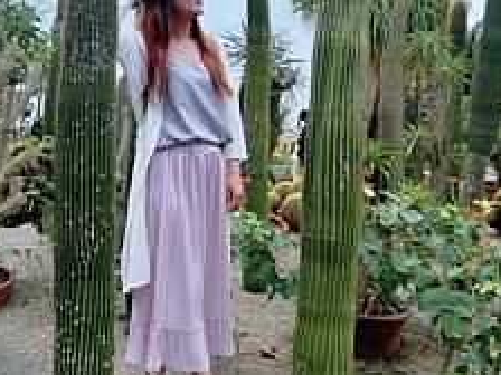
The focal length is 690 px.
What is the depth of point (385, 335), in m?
3.266
